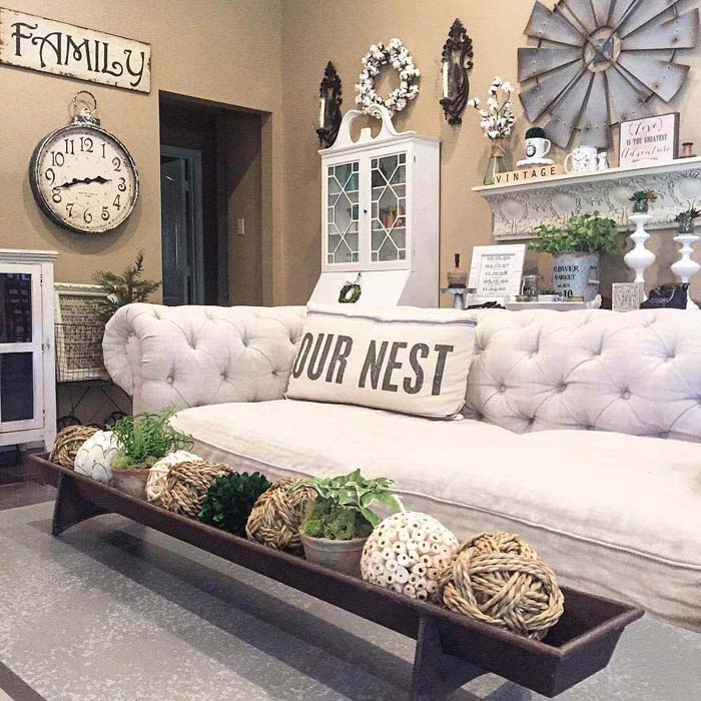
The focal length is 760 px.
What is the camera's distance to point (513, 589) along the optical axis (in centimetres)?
75

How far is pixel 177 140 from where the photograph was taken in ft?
19.6

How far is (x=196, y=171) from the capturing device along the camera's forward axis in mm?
6062

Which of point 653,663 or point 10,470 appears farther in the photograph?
point 10,470

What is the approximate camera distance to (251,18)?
509 centimetres

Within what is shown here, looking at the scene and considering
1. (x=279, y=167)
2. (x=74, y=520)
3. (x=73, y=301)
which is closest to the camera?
(x=74, y=520)

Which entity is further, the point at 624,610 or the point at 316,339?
the point at 316,339

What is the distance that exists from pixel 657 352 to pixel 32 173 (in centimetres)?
347

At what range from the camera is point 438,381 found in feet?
7.09

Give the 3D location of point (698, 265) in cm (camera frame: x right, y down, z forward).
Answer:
(136, -33, 298)

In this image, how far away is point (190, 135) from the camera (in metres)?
5.97

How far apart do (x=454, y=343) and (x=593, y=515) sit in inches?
36.9

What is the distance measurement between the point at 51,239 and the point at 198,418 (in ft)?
8.24

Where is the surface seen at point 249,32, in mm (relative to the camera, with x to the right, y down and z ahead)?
(-673, -2126, 5086)

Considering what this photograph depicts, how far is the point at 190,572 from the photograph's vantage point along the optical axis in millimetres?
1154

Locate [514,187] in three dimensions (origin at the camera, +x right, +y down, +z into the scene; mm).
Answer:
(793, -788, 3684)

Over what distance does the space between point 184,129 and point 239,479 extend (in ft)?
17.4

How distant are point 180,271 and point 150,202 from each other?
5.30ft

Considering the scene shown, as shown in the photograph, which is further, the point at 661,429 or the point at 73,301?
the point at 73,301

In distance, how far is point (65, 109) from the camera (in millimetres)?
4285

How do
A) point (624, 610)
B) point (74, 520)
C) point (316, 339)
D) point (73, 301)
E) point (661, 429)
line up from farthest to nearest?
point (73, 301), point (316, 339), point (661, 429), point (74, 520), point (624, 610)

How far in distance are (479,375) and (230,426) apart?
749 mm

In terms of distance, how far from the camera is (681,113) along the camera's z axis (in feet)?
10.8
